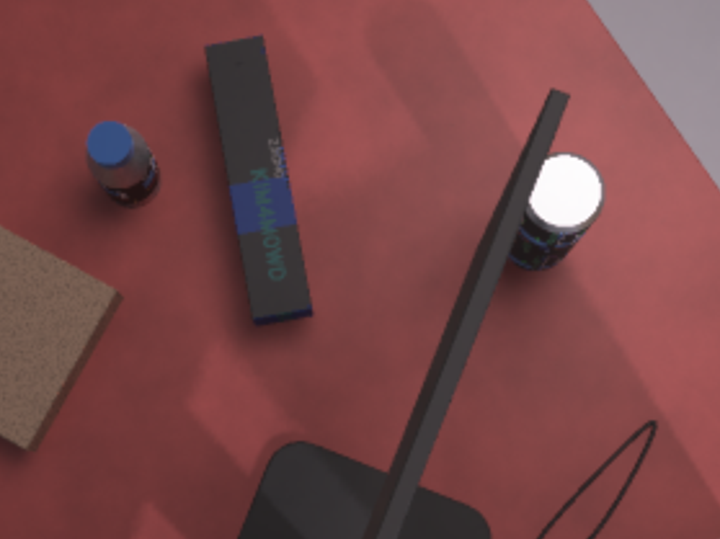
### At what distance from the camera does the bottle seen at (x=122, y=163) appear?
approximately 89.0 centimeters

### What's the range from the camera to the spot at pixel (x=42, y=344)?
approximately 92.6 centimeters

### how far away is the spot at pixel (x=45, y=104) from the camera in this shot
approximately 99.2 centimeters

### If I'm looking through this camera, how far away is the spot at pixel (x=326, y=462)?
approximately 93.3 centimeters

